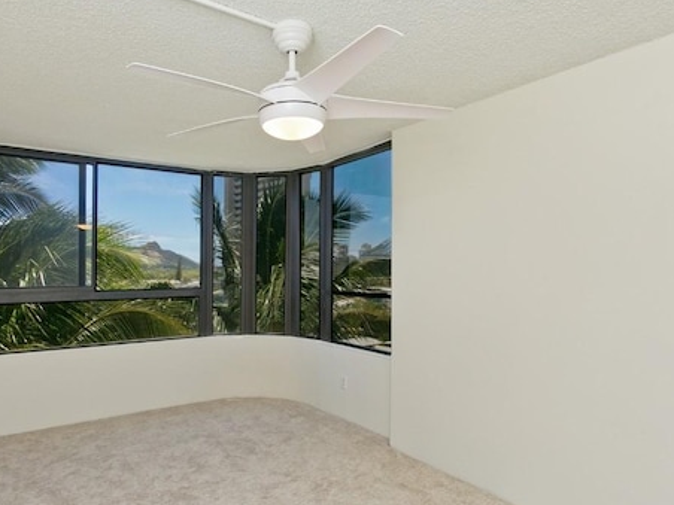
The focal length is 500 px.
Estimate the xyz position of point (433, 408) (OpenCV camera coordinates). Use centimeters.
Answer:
(61, 101, 325)

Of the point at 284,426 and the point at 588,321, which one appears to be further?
the point at 284,426

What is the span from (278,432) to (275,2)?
3032mm

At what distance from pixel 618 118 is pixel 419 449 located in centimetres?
223

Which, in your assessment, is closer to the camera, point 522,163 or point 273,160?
point 522,163

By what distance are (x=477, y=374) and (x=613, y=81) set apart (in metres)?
1.64

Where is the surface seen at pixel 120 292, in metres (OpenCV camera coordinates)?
(-1.94, 0.36, 4.30)

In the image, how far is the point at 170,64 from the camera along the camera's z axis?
7.51ft

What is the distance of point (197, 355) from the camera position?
15.0 ft

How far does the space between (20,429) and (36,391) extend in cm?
31

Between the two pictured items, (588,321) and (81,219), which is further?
(81,219)

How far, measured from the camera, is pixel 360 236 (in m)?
4.25

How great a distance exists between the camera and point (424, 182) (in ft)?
11.1

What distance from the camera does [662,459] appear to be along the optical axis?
2.22 meters

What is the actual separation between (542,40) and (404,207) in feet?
4.79

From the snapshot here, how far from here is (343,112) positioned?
2030 mm

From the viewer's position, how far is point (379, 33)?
138 centimetres

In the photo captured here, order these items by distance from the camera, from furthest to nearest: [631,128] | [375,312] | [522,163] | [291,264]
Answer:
[291,264], [375,312], [522,163], [631,128]

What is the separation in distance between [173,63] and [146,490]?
2311mm

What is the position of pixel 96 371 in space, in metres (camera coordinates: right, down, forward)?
(-2.03, 1.01, 4.01)

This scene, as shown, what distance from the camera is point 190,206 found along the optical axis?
4.75m

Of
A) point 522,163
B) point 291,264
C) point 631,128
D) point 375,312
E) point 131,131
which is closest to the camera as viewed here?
point 631,128

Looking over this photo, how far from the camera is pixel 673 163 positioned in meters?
2.23
